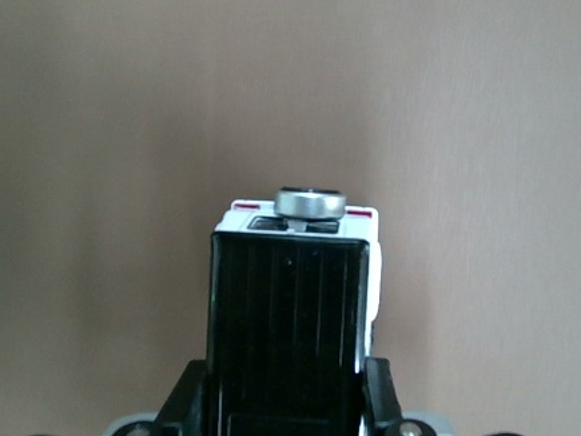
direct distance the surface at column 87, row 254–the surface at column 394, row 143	4.7 inches.
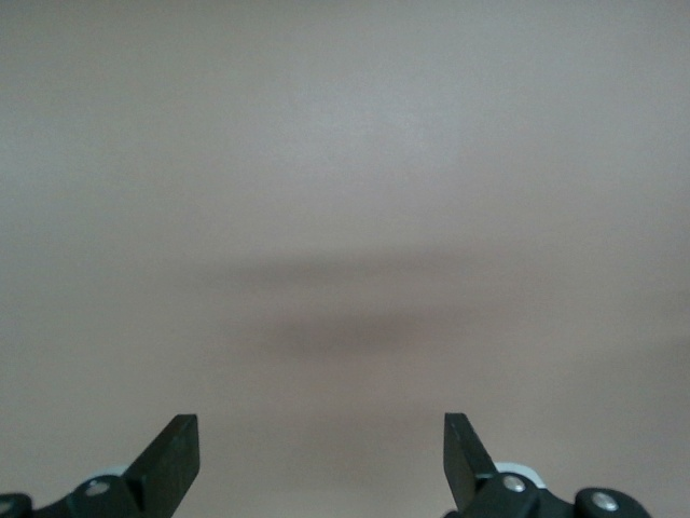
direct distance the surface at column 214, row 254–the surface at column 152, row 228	3.2 inches.
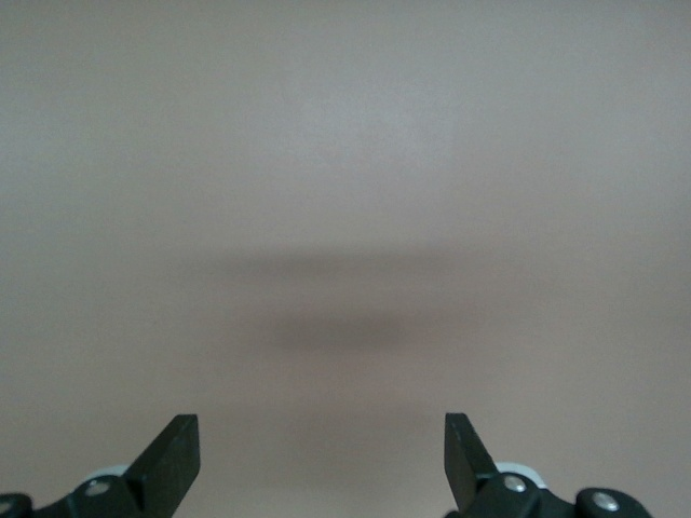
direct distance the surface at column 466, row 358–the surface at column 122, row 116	20.0 inches.
